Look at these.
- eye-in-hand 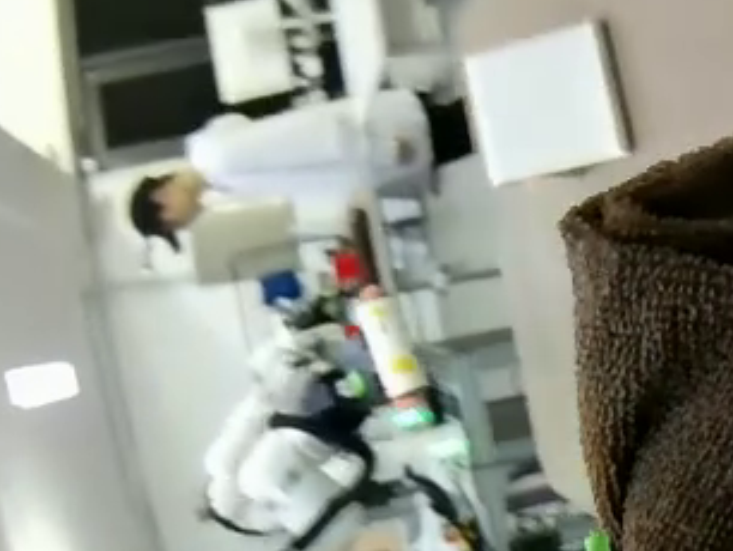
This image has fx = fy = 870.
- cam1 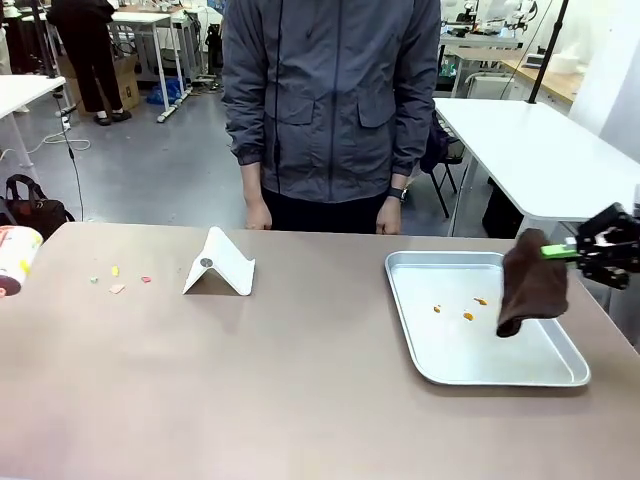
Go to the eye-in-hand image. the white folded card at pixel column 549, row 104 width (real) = 11.9 centimetres
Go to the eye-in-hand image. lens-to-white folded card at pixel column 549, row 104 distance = 63.5 centimetres
